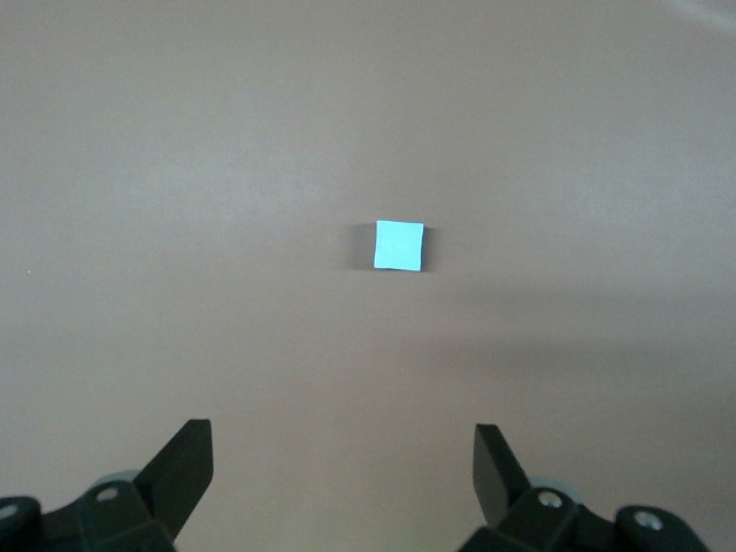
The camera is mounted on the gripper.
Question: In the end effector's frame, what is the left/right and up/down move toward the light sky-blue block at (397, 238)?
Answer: You'd move 0.042 m to the right and 0.080 m up.

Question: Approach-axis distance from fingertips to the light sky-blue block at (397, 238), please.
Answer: 0.408 m ahead.

